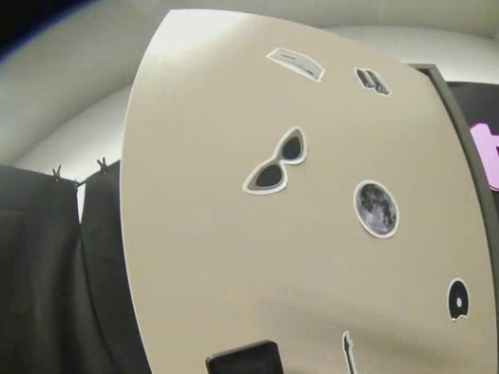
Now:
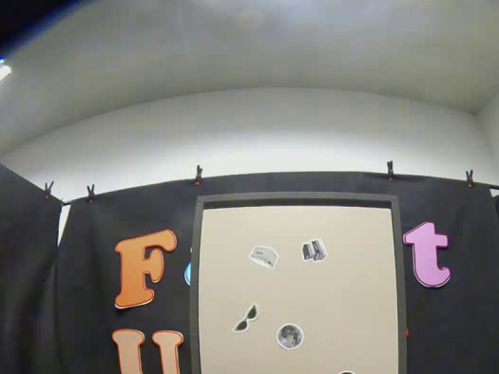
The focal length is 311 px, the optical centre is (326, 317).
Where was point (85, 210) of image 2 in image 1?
[101, 183]
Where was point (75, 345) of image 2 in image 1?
[113, 321]
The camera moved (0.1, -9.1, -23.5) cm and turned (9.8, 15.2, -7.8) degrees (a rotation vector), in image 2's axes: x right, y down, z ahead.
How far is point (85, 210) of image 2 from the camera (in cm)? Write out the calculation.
Match in image 1: (101, 183)
Lens distortion: too large to triangulate
Depth by eye ≈ 99.9 cm
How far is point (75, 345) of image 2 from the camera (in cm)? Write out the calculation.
Match in image 1: (113, 321)
Lens distortion: too large to triangulate
Depth by eye ≈ 92.2 cm
